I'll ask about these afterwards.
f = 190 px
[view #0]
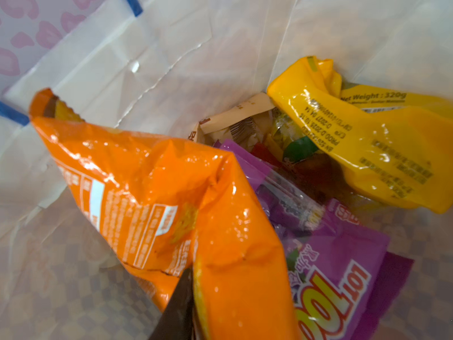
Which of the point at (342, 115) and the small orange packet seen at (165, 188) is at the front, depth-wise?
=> The small orange packet seen at (165, 188)
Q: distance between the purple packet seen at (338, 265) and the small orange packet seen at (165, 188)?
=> Approx. 0.123 meters
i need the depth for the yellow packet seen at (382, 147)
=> Approx. 0.122 meters
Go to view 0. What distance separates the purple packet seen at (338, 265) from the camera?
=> Approx. 0.128 meters
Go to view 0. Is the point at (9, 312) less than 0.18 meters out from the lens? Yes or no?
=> Yes
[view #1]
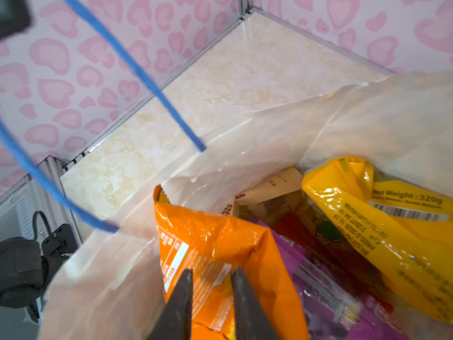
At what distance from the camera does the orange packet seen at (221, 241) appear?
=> Approx. 0.107 meters
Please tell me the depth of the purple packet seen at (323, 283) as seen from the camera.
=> Approx. 0.163 meters
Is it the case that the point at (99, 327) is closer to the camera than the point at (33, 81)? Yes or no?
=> Yes
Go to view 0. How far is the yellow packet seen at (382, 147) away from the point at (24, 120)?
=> Approx. 0.193 meters
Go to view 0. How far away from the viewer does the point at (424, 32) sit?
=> Approx. 0.134 meters
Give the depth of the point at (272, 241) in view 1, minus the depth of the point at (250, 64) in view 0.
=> -0.069 meters
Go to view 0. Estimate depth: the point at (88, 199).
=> Approx. 0.064 meters
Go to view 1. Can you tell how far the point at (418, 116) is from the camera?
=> Approx. 0.137 meters
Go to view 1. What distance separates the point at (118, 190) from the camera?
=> Approx. 0.426 meters
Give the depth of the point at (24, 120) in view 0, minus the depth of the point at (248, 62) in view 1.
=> -0.421 meters
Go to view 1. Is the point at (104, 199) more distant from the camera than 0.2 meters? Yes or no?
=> Yes
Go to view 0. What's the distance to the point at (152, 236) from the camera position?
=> Approx. 0.074 meters
